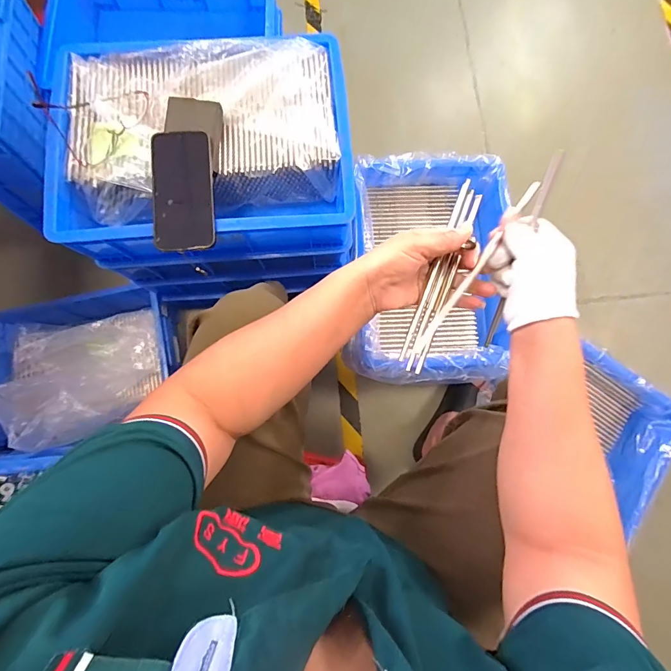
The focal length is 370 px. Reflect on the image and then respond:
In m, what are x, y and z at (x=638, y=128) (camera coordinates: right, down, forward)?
(0.770, -0.528, 0.910)

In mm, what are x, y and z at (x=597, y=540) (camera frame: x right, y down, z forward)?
(215, 167, 314)

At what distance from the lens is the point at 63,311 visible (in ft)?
2.489

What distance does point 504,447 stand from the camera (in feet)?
1.233

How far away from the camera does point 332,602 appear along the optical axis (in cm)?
21.5

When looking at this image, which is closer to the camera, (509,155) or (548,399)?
(548,399)

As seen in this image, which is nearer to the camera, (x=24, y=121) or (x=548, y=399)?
(x=548, y=399)

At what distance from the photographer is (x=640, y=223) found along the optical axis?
905mm

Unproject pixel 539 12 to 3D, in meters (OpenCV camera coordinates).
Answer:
(0.588, -0.932, 1.015)

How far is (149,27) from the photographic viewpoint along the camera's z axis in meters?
0.774

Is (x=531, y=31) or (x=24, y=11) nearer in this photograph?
(x=24, y=11)

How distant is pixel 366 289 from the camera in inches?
14.29

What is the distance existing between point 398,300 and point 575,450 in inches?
7.99

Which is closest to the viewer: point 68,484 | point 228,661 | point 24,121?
point 228,661

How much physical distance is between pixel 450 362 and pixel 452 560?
0.323 meters

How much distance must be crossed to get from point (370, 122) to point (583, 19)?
2.167 feet

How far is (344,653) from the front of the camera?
8.93 inches

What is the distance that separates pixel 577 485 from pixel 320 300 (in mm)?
274

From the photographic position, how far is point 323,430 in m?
0.754

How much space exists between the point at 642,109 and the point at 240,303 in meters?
1.148

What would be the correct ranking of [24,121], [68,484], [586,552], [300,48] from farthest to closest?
[24,121] > [300,48] > [586,552] > [68,484]

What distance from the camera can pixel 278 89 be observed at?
0.531m

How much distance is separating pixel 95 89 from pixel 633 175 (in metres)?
1.165
